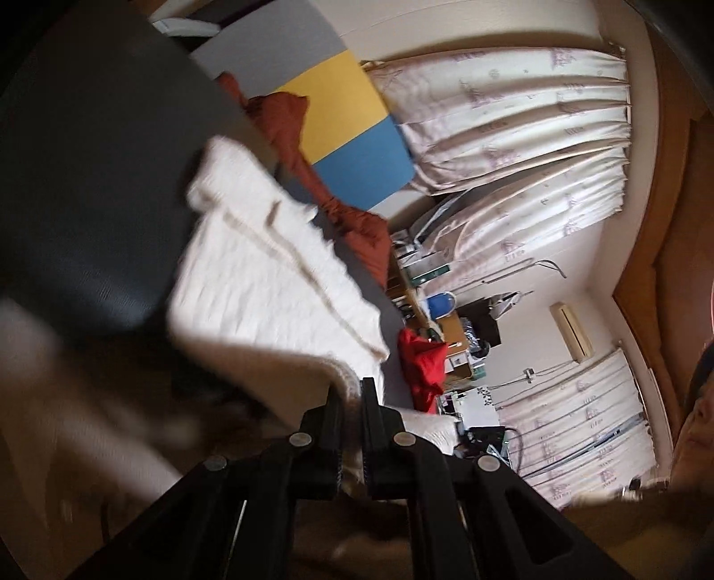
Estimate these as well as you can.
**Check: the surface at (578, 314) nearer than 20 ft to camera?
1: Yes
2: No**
1: Yes

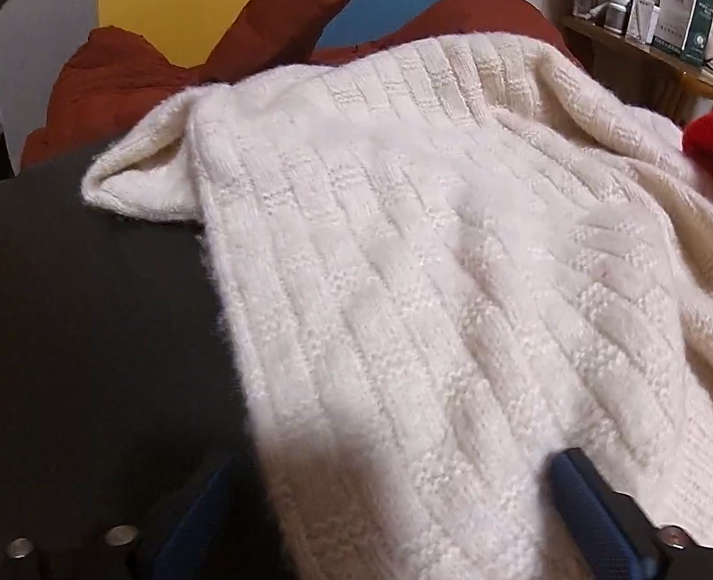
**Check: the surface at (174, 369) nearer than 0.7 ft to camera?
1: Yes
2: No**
1: Yes

